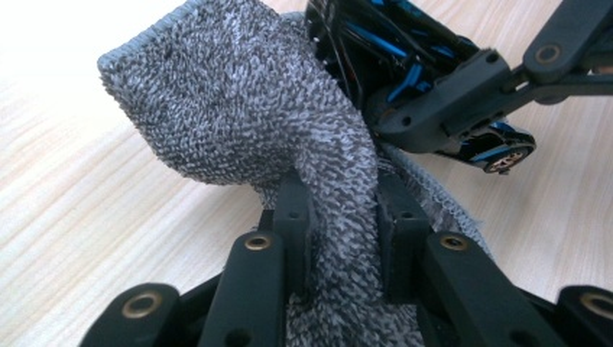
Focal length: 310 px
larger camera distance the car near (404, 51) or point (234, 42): the car near (404, 51)
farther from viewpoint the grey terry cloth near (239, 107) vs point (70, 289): point (70, 289)
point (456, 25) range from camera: 11.2 in
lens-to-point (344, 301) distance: 2.8 in
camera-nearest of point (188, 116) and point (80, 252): point (188, 116)
